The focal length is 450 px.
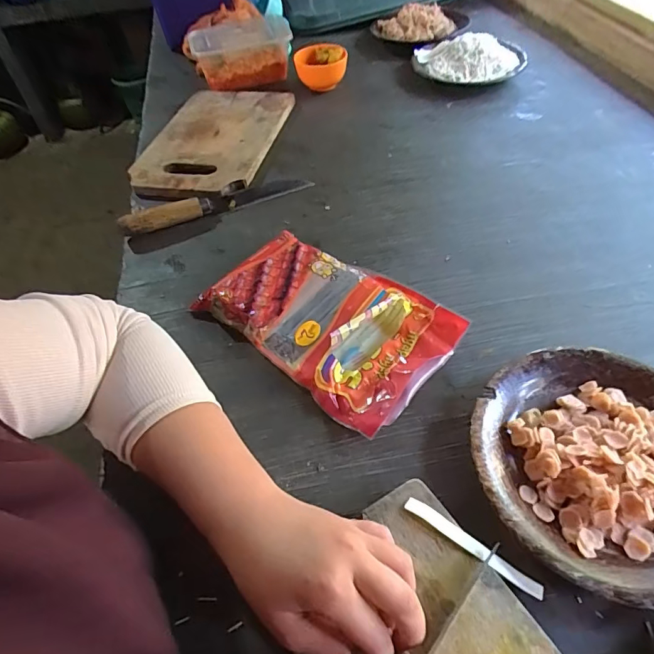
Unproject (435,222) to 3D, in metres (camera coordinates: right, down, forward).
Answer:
(0.129, -0.124, 0.532)

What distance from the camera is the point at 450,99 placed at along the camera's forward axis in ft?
2.386

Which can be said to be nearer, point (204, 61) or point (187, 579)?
point (187, 579)

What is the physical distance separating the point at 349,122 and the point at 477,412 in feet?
1.691

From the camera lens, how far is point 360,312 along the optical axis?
1.341 feet

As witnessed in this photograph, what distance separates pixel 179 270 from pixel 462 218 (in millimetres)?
337

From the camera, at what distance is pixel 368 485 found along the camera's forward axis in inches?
13.65

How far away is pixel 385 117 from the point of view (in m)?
0.693

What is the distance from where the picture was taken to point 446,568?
0.293m

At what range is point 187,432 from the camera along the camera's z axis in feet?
1.038

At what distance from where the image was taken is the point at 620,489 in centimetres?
30.4

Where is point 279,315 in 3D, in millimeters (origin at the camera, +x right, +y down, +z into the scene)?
(-45, -11, 424)

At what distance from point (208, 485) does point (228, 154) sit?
1.601 ft

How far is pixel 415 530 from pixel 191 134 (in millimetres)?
634

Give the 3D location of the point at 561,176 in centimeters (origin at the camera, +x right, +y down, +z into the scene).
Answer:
(30.1, -19.4, 57.5)

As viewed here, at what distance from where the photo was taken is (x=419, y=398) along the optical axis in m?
0.384

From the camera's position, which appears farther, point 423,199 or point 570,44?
point 570,44

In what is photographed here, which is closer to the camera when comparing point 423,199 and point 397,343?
point 397,343

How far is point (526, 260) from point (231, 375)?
329 millimetres

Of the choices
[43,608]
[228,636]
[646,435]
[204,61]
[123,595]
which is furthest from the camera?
[204,61]

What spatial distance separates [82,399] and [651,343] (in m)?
0.481

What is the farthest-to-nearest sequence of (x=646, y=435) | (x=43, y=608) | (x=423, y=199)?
(x=423, y=199) → (x=646, y=435) → (x=43, y=608)

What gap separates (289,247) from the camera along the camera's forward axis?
47.8 centimetres
